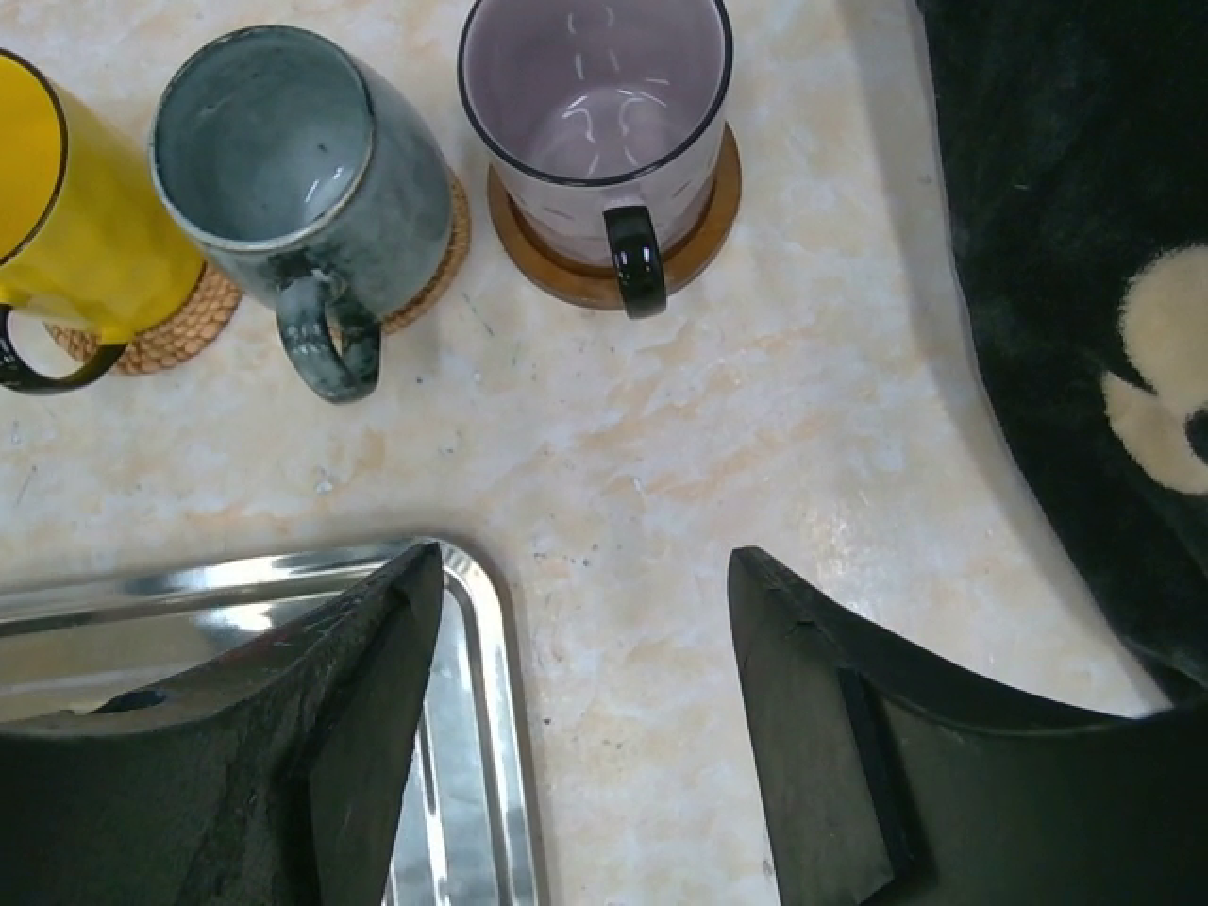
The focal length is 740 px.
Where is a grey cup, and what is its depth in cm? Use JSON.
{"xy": [304, 174], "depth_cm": 31.6}
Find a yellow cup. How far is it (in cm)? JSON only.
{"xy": [99, 263], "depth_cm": 27.6}
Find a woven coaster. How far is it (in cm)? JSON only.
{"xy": [174, 340], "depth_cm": 33.4}
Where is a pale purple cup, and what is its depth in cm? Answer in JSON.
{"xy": [593, 99], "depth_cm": 30.4}
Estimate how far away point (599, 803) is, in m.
0.30
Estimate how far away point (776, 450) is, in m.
0.31
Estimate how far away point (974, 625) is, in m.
0.29
